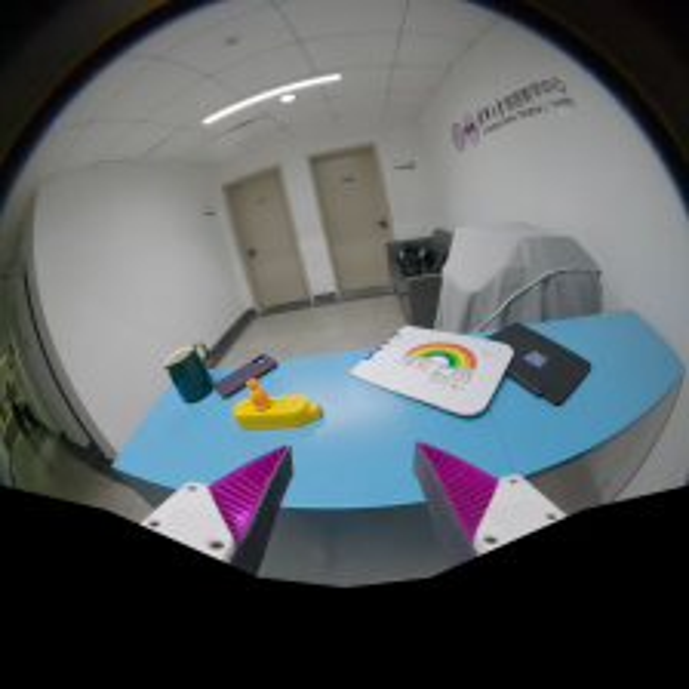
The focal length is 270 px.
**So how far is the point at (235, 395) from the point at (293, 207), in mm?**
They're about 3333 mm apart.

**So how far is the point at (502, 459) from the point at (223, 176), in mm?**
They're about 4226 mm apart.

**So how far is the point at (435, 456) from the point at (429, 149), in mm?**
They're about 3568 mm apart.

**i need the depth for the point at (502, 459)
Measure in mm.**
Somewhere near 299 mm.

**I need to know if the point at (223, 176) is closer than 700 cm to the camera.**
yep

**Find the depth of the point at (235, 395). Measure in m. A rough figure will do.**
Roughly 0.57 m.

